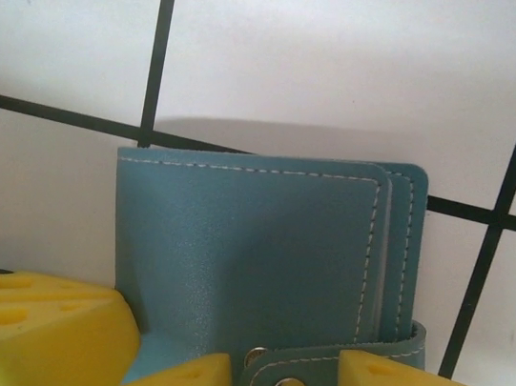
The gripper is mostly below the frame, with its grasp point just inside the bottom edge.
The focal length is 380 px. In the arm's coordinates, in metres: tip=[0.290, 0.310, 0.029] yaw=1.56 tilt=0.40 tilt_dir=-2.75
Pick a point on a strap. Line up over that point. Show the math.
Strap: pixel (313, 366)
Going straight down, the gripper lands at: (284, 371)
Error right in the picture ≈ 0.007 m
Error up in the picture ≈ 0.001 m
Picture right, in the arm's axes = (cos(yaw), sin(yaw)) = (cos(1.56), sin(1.56)) = (0.011, 1.000)
Picture up, in the arm's axes = (-sin(yaw), cos(yaw)) = (-1.000, 0.011)
Move = error right × picture right + error up × picture up = 0.007 × (0.011, 1.000) + 0.001 × (-1.000, 0.011) = (-0.001, 0.007) m
Target = tip + move = (0.290, 0.310) + (-0.001, 0.007) = (0.289, 0.317) m
Distance to move = √((-0.001)² + 0.007²) = 0.007 m
Lined up before the move (within 0.02 m)? 0.007 < 0.02, so yes
